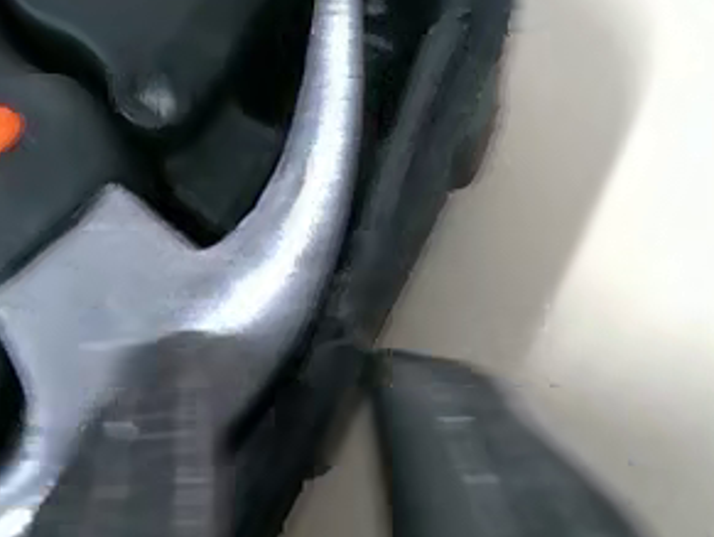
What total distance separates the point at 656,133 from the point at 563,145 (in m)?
0.01

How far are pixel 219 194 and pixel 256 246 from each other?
0.01 metres

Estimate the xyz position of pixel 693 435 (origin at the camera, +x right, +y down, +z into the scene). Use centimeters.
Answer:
(3.7, 1.9, 11.4)

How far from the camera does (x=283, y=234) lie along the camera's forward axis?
10.7cm

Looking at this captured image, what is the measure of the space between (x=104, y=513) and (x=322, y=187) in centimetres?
5.1

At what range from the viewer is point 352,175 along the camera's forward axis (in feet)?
0.36

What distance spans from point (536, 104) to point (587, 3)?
0.01m

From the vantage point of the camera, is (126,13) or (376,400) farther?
(126,13)

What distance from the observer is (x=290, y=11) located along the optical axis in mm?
128

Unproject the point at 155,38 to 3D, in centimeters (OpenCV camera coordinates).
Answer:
(-2.5, -2.9, 12.1)

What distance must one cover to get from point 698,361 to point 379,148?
0.04m

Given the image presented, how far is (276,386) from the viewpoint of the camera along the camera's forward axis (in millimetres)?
104

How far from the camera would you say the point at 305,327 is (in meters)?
0.11

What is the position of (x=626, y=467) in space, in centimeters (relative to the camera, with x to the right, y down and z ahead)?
(3.0, 2.3, 11.4)

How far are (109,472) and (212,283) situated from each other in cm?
3.4

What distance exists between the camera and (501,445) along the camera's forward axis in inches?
3.36

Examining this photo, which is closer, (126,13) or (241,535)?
(241,535)

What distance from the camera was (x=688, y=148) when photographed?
0.12 metres

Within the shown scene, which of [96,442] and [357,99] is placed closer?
[96,442]

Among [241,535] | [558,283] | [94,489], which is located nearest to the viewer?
[94,489]

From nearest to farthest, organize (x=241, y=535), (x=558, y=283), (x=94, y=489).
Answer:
(x=94, y=489)
(x=241, y=535)
(x=558, y=283)

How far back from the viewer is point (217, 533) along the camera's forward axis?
0.07m

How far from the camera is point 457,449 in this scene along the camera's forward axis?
8.3 centimetres
